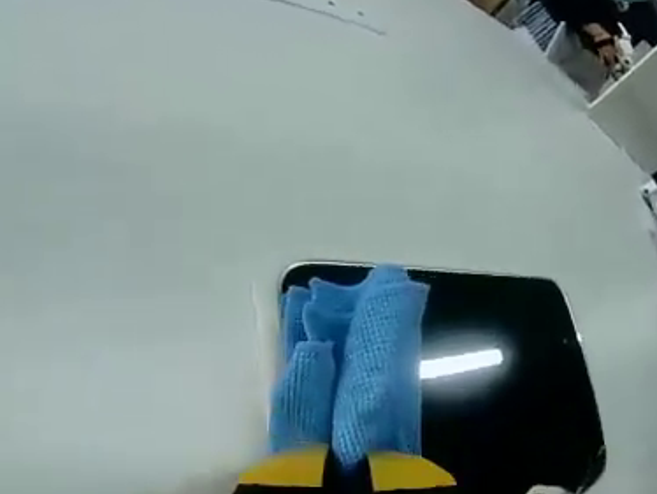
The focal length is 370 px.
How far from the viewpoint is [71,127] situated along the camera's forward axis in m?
0.16

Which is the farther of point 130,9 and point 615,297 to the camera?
point 615,297

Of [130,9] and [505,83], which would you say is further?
[505,83]

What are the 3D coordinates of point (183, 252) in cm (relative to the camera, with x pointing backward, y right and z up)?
(-15.3, -6.2, -0.1)

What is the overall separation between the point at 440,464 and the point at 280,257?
12.2 cm

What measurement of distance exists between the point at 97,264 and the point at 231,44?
0.20 m

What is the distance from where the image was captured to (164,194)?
163 mm

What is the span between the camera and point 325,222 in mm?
194

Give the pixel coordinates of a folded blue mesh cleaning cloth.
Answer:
[346,354]

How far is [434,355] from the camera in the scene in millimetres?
174

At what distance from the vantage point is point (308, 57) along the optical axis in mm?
281

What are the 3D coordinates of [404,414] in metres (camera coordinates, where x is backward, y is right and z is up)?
(-0.115, 0.026, -0.056)

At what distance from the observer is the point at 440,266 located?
0.21 metres

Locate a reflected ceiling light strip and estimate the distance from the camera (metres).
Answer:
(461, 361), 0.180 metres

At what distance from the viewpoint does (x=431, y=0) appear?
65.0cm

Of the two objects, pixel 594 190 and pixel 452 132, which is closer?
pixel 452 132

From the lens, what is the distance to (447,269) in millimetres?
212

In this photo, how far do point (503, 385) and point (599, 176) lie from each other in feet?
1.91

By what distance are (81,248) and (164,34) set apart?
19.1cm
